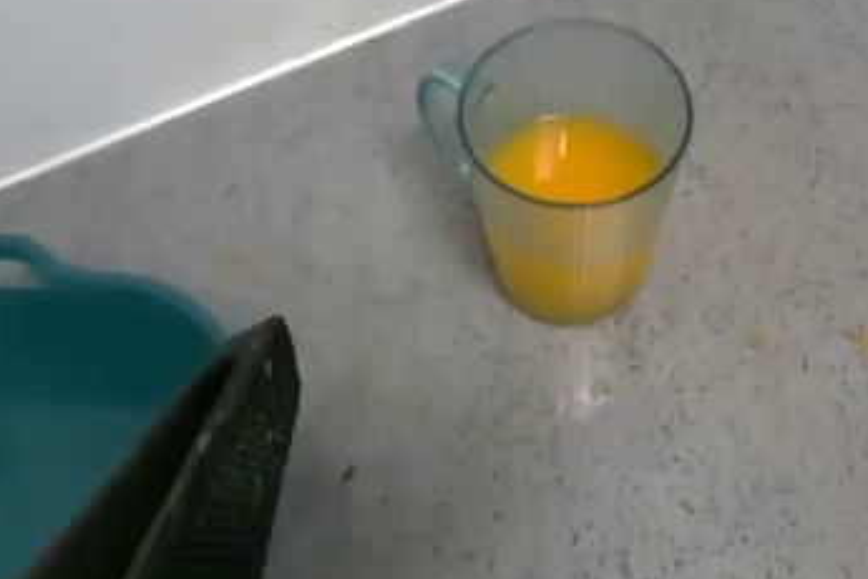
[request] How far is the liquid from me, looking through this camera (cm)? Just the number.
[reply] 30.1
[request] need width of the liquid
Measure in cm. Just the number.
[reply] 6.2
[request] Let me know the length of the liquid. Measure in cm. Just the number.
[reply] 8.7
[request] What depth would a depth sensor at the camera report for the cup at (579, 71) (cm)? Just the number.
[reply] 31.5
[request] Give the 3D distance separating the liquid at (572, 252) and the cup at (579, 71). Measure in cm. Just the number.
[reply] 7.4
